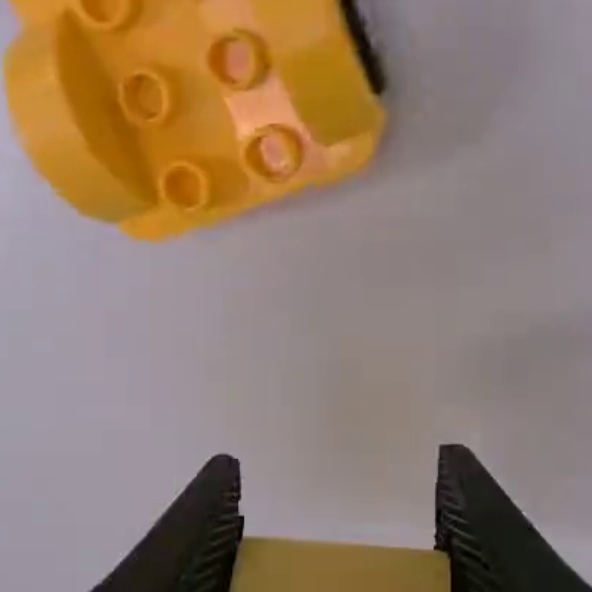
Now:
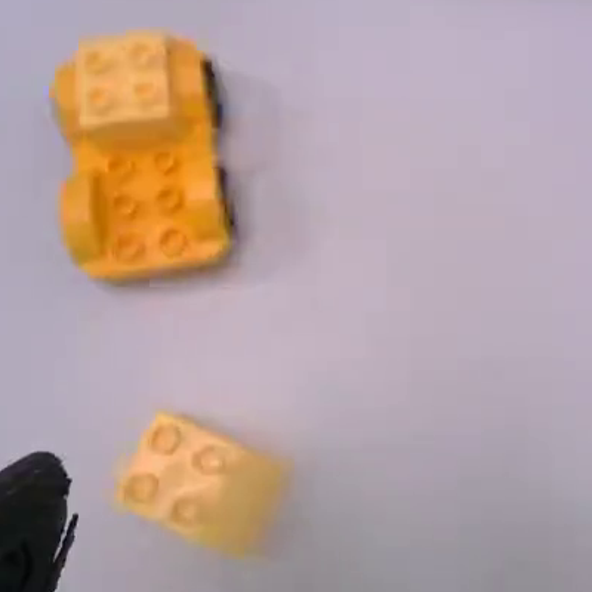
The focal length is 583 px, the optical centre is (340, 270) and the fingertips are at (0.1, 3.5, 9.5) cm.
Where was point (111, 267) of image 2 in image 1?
[172, 220]
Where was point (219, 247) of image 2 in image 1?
[367, 142]
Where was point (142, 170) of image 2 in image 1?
out of view
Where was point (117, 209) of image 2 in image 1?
[144, 107]
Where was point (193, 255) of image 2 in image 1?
[317, 167]
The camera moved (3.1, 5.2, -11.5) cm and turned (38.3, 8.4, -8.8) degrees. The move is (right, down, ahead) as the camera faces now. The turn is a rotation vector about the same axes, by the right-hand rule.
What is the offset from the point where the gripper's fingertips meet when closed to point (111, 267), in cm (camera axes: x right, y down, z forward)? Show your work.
Match in image 1: (172, 220)
Lens distortion: small
Corrected for the turn = (172, 220) rotated by (-38.3, -8.4, 8.8) degrees = (8, 620)
Parallax in y = 620 - 267 = 353 px
Pixels from centre = 620 - 270 = 350 px
Depth = (focal length * move down - pixels from centre * move ahead) / parallax = (583 * 5.2 - 350 * (-11.5)) / 353 = (3031.6 - (-4025)) / 353 = 7056.6 / 353 = 20.0 cm
Right of the camera = (x - centre x) * depth / focal length = (111 - 340) * 20.0 / 583 = -7.9 cm
Down from the camera = (y - centre y) * depth / focal length = (267 - 270) * 20.0 / 583 = -0.1 cm
Offset = (right, down, depth) - fingertips = (-7.9, -0.1, 20.0) - (0.1, 3.5, 9.5) = (-8.0, -3.6, 10.5) cm
Between the fingers? no
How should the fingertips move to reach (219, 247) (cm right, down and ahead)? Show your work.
Match in image 1: (367, 142)
Lens distortion: small
Corrected for the turn = (367, 142) rotated by (-38.3, -8.4, 8.8) degrees = (265, 552)
Parallax in y = 552 - 247 = 305 px
Pixels from centre = 552 - 270 = 282 px
Depth = (focal length * move down - pixels from centre * move ahead) / parallax = (583 * 5.2 - 282 * (-11.5)) / 305 = (3031.6 - (-3243)) / 305 = 6274.6 / 305 = 20.6 cm
Right of the camera = (x - centre x) * depth / focal length = (219 - 340) * 20.6 / 583 = -4.3 cm
Down from the camera = (y - centre y) * depth / focal length = (247 - 270) * 20.6 / 583 = -0.8 cm
Offset = (right, down, depth) - fingertips = (-4.3, -0.8, 20.6) - (0.1, 3.5, 9.5) = (-4.4, -4.3, 11.1) cm
Between the fingers? no
